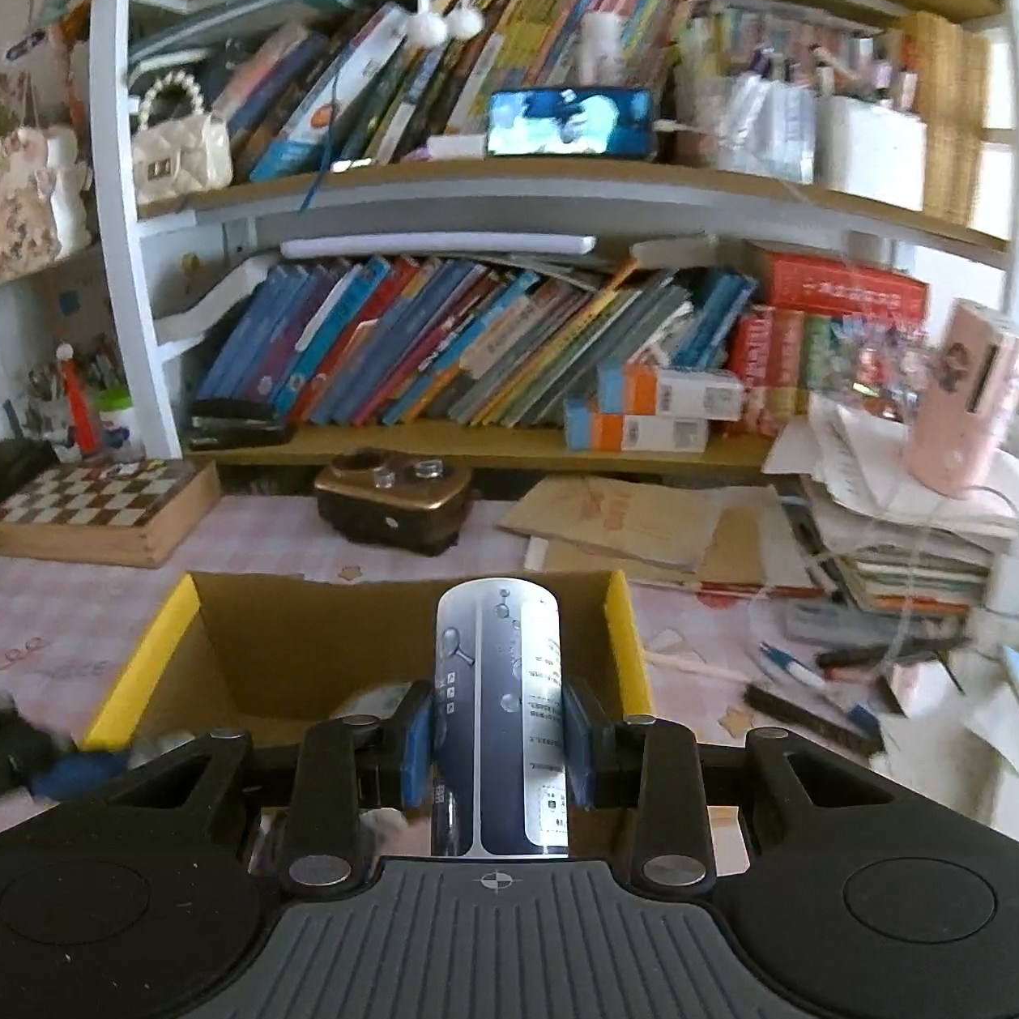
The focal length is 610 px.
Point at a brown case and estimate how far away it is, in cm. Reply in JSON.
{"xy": [393, 497], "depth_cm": 50.3}
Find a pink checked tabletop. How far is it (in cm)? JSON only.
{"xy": [51, 596], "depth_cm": 47.1}
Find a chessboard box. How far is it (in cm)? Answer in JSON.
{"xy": [101, 510], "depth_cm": 51.4}
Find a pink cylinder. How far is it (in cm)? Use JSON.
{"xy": [969, 401], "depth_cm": 37.1}
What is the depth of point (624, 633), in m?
0.272
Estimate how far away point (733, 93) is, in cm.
37.4
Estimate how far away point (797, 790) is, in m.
0.069
